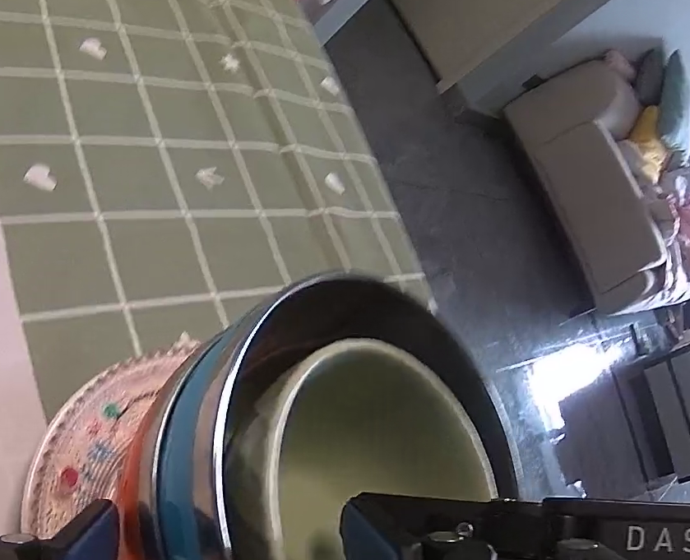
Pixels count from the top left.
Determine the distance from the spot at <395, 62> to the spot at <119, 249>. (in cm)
237.4 centimeters
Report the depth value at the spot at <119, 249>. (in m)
0.270 meters
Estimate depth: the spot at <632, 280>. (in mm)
2319 millimeters
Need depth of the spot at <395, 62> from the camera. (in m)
2.447 meters
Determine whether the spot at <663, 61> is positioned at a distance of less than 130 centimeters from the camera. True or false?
false
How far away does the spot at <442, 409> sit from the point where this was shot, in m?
0.182 meters
